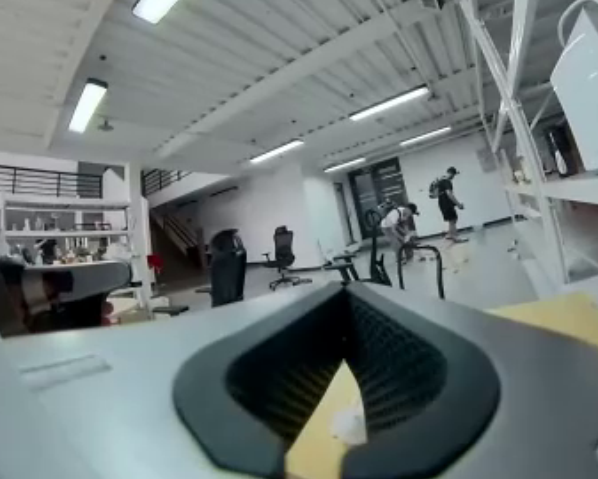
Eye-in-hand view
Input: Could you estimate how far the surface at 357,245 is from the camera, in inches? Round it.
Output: 201 in
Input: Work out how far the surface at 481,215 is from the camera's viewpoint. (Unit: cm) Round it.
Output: 431 cm
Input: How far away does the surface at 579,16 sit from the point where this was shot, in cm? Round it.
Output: 16 cm
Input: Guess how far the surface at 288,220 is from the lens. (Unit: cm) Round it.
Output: 512 cm
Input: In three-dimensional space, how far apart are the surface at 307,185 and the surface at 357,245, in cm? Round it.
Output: 149 cm
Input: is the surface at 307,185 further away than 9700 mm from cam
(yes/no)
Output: no
